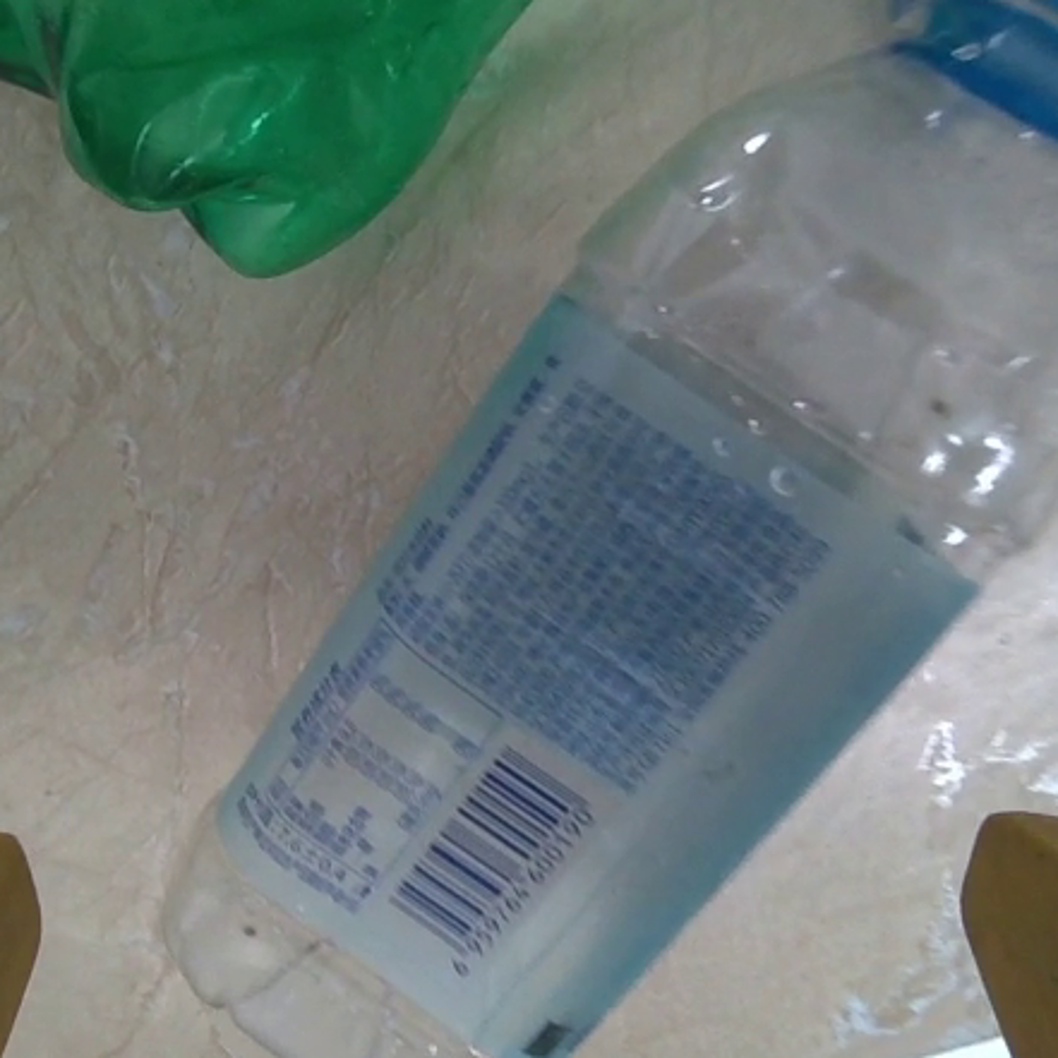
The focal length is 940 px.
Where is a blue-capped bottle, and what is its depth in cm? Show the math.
Location: (421, 797)
Endpoints: (521, 344), (948, 625)
Apparent size = sqrt((948 - 521)**2 + (625 - 344)**2) = 511 px
Real size ~ 4.9 cm
Distance from the camera = focal length * real size / apparent size = 940 * 4.9 / 511 = 9.0 cm
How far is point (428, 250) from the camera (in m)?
0.142
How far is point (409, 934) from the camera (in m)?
0.104
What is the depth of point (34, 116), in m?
0.148
